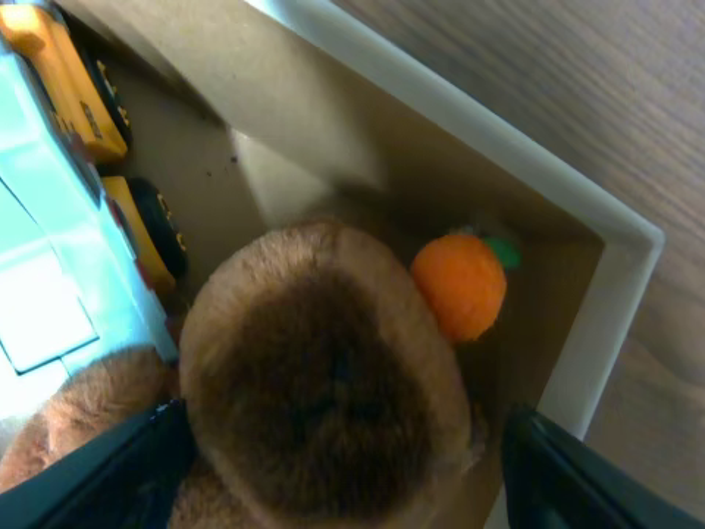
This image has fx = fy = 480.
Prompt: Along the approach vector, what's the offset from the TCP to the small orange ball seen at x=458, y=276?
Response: approx. 2.1 cm

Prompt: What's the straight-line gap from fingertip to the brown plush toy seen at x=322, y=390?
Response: approx. 1.7 cm

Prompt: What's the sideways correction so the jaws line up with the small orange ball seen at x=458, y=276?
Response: 2.6 cm right

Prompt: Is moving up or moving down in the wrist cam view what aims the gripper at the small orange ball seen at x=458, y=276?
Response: up

